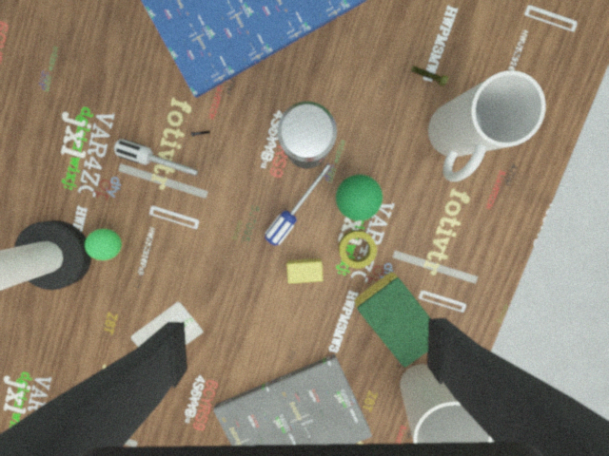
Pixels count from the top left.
Prompt: For the sponge located at <396, 318> and the can located at <306, 133>, whose distance to the camera is larger?
Response: the sponge

Prompt: camera to the screwdriver located at <288, 217> distance pls
Report lengths in millimeters.
Response: 419 mm

Prompt: What distance separates the block located at <304, 270> from the screwdriver located at <288, 217>, in millimeters?
Response: 71 mm

Prompt: how far apart pixel <61, 49> and the sponge located at <396, 318>
Report lengths in millimeters.
Response: 534 mm

